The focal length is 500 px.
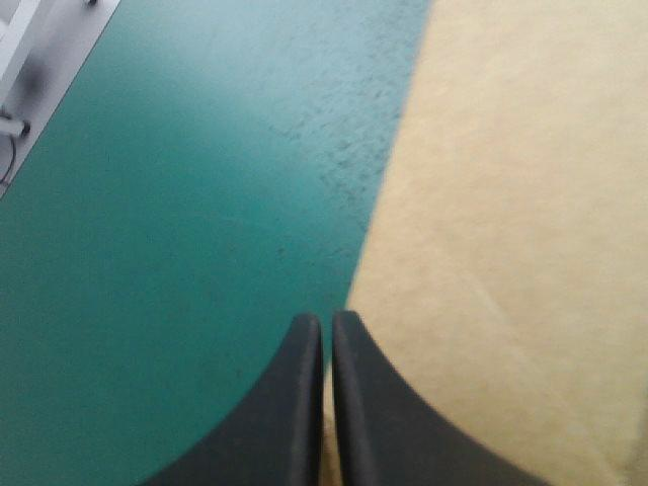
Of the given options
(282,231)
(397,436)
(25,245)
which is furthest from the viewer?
(25,245)

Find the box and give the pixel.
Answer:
[528,254]

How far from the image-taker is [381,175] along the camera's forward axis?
390mm

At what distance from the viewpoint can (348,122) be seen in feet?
1.339

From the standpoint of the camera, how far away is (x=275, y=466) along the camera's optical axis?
6.2cm

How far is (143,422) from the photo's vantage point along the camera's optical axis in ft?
1.516

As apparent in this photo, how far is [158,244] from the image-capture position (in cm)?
48.1

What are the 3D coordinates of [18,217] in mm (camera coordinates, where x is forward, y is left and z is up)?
(574, 342, 1)

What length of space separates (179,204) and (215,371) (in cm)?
15.7

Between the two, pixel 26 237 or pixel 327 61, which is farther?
pixel 26 237

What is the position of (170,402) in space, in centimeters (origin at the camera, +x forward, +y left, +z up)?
(45.2, 13.4, -16.5)

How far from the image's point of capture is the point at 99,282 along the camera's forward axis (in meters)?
0.508

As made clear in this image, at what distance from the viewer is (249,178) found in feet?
1.457

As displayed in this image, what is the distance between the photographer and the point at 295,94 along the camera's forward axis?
0.433 meters

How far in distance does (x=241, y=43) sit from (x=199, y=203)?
0.502ft

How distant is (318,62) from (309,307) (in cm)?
20.6

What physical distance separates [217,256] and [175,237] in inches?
2.04
